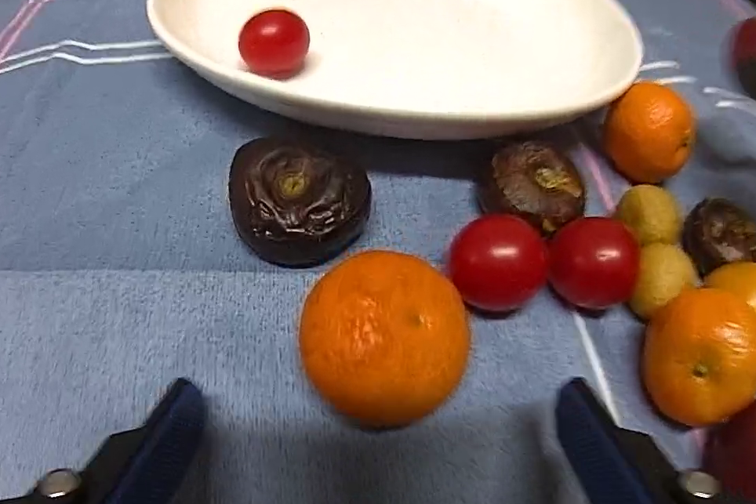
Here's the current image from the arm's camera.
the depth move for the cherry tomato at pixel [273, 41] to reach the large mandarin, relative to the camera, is closer
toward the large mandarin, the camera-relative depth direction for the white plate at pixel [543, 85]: closer
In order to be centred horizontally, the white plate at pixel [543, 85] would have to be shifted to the left.
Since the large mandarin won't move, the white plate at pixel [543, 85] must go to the left in the image to meet it.
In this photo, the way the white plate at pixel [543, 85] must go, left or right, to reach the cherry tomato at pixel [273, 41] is left.
